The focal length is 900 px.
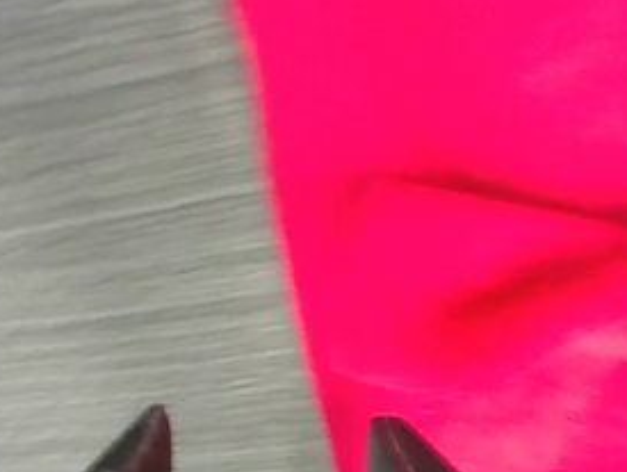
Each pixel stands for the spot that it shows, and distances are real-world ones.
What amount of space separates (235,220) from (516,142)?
0.06 m

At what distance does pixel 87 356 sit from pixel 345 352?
0.07m

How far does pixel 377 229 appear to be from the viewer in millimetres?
189

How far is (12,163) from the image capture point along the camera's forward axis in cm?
19.9

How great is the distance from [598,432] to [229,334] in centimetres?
8.9

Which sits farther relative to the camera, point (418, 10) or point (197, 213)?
point (197, 213)

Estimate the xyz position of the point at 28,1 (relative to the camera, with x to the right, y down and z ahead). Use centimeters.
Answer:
(-5.7, -4.7, 18.3)

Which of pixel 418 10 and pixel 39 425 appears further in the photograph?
pixel 39 425

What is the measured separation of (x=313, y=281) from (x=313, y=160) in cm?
2.8

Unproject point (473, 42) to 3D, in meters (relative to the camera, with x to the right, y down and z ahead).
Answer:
(0.030, -0.036, 0.171)

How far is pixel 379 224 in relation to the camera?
189 millimetres

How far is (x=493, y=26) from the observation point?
0.556 ft

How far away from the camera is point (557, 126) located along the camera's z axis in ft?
0.57

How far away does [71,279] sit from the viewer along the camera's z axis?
21.0 cm

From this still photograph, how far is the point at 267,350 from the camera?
0.21m

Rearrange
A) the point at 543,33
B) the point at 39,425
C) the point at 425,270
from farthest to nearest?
the point at 39,425 > the point at 425,270 > the point at 543,33

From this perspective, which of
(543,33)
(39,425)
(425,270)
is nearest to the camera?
(543,33)

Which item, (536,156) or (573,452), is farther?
(573,452)

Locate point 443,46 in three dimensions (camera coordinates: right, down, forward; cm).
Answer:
(2.4, -3.5, 17.3)

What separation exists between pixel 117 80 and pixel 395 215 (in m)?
0.06

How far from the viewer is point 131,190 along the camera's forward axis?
0.648 ft

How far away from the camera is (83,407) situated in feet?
0.74

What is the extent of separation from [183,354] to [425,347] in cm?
5.8
